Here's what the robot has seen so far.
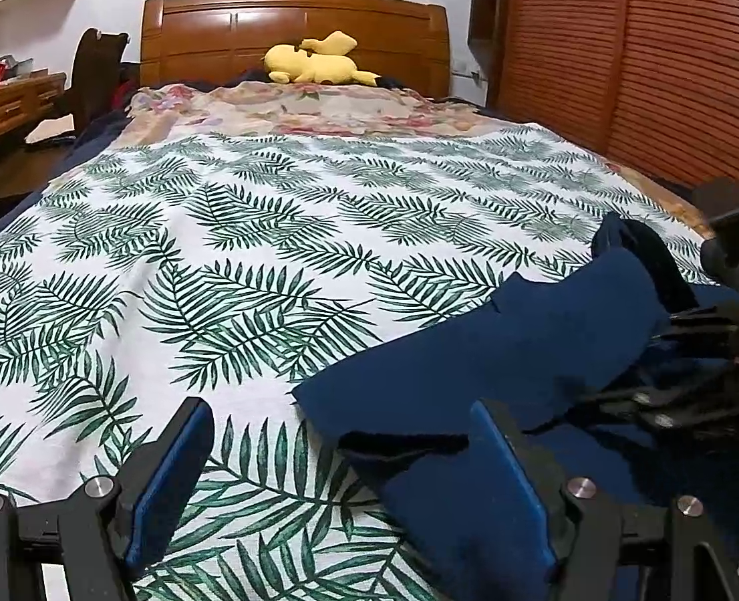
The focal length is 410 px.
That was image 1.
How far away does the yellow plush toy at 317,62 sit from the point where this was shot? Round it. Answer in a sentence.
That's 1.39 m.

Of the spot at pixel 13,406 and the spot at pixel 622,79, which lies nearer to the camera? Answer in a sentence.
The spot at pixel 13,406 is in front.

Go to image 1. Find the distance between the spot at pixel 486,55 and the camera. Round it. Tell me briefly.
Somewhere near 1.60 m.

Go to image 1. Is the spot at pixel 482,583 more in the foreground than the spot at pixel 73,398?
yes

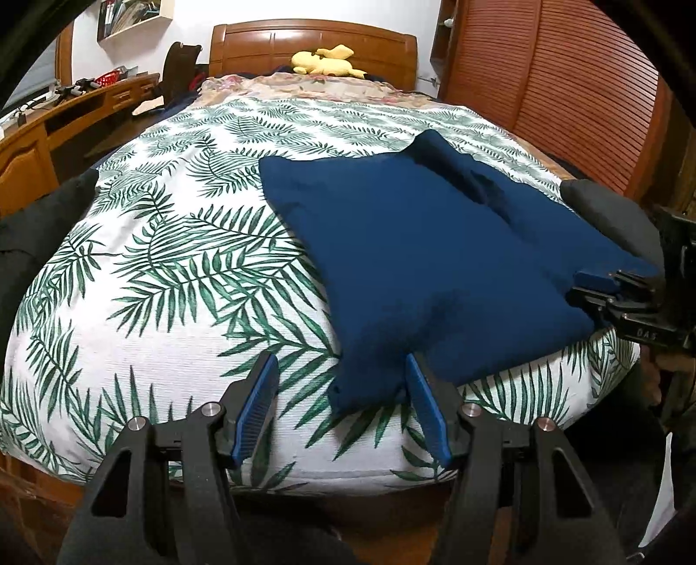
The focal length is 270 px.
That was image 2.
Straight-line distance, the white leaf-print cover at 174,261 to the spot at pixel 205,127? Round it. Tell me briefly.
About 0.49 m, straight-line.

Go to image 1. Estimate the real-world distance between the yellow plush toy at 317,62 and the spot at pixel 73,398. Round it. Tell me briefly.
Around 1.55 m, point to point.

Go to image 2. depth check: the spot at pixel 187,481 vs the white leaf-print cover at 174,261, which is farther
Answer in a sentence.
The more distant is the white leaf-print cover at 174,261.

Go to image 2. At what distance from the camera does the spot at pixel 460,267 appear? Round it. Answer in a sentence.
It's 0.17 m away.

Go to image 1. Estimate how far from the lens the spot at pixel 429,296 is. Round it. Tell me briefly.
About 0.35 m.

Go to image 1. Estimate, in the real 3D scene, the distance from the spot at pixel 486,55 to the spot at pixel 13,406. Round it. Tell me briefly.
Around 2.00 m, point to point.

